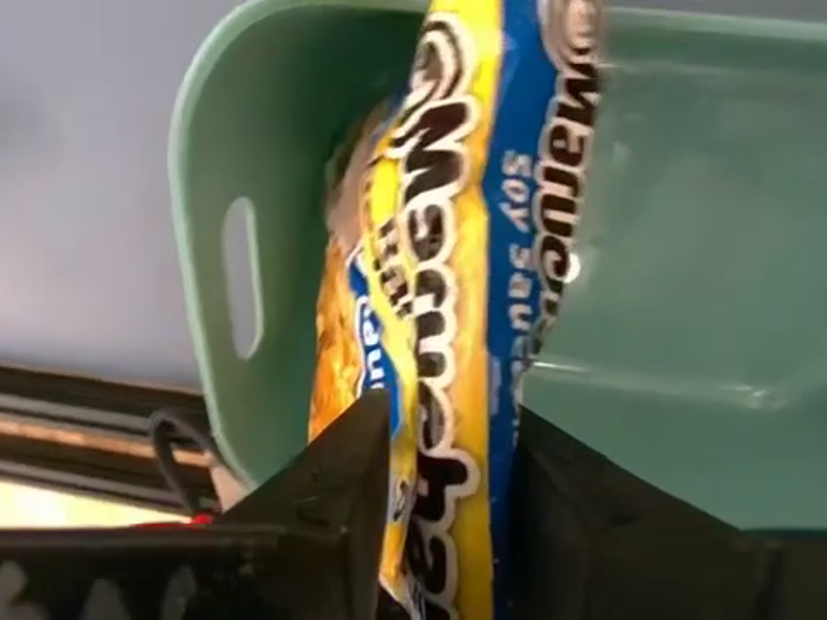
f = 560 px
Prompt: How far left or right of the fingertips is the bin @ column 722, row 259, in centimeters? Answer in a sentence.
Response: In the left-right direction, the bin @ column 722, row 259 is displaced from the claw by 9.7cm to the right.

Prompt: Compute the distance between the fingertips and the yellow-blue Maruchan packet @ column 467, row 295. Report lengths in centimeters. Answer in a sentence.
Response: The yellow-blue Maruchan packet @ column 467, row 295 lies roughly 4.1cm from the fingertips.

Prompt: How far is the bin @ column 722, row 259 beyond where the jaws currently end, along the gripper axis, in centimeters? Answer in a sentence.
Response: Along the tool axis, the bin @ column 722, row 259 sits beyond the tool tip by 7.4cm.

